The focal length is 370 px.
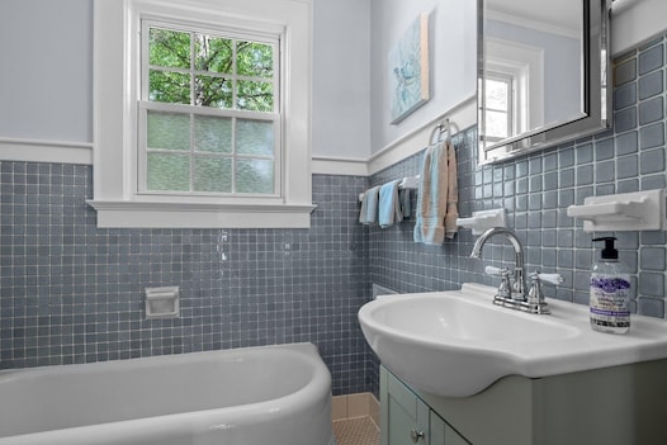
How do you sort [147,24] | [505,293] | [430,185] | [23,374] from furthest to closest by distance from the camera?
[147,24]
[23,374]
[430,185]
[505,293]

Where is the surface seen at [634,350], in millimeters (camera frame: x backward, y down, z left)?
(-605, 221, -521)

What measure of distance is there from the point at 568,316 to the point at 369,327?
1.58 ft

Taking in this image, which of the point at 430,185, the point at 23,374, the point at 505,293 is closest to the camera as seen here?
the point at 505,293

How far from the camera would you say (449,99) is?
4.83 feet

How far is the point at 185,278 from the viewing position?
6.69 feet

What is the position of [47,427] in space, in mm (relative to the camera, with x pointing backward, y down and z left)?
(-1720, 930, 1287)

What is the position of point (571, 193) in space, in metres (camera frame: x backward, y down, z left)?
(-0.89, -0.07, -0.59)

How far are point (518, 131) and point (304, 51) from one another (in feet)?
5.11

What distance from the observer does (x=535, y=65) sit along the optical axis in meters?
1.02

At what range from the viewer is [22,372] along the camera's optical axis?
1788 mm

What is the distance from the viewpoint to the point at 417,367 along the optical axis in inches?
27.3

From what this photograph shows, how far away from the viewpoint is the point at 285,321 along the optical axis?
7.10 feet

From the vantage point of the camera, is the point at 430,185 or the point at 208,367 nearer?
the point at 430,185

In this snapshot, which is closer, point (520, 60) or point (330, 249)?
point (520, 60)

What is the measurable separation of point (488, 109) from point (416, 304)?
68 centimetres

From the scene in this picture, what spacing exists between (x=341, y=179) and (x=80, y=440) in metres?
1.69

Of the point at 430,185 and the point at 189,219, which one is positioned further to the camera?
the point at 189,219

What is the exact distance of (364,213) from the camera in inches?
82.3

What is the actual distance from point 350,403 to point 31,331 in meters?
1.71

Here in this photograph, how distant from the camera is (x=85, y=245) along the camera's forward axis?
75.9 inches

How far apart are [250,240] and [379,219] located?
2.55 feet

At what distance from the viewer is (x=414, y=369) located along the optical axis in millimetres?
710
